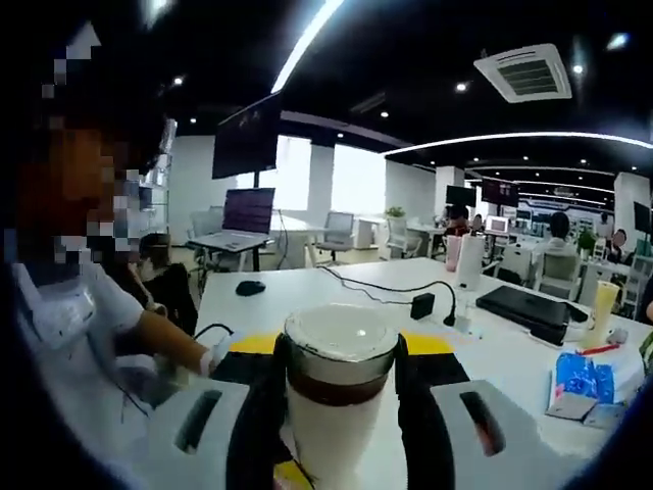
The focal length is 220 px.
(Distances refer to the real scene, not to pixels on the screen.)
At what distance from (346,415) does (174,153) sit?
17.094ft

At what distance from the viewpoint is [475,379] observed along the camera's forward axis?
10.74 inches

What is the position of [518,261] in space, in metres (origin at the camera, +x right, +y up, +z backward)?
(2.056, -0.269, -1.797)

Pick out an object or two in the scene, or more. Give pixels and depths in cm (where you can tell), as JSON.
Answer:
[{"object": "black mouse", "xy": [250, 288], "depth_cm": 62.5}, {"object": "blue packet", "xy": [584, 381]}, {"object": "dark laptop", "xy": [532, 304]}, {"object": "cabled adapter", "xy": [419, 304], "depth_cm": 52.5}]

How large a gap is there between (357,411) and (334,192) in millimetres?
5208

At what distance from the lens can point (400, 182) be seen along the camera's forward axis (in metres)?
5.83

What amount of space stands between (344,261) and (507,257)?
8.369ft

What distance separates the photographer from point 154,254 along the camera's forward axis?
2085 mm

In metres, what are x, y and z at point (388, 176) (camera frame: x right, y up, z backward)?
(1.398, 1.722, -5.700)

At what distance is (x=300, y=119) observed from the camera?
12.533ft

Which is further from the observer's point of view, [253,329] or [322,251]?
[322,251]

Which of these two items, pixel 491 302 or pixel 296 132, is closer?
pixel 491 302

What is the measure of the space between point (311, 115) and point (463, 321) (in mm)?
4135

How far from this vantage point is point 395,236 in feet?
11.63

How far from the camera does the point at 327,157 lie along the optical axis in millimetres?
4934

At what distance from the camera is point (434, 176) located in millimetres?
6388

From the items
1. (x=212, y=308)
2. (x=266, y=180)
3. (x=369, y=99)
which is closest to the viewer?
(x=212, y=308)

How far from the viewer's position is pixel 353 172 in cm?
533.0
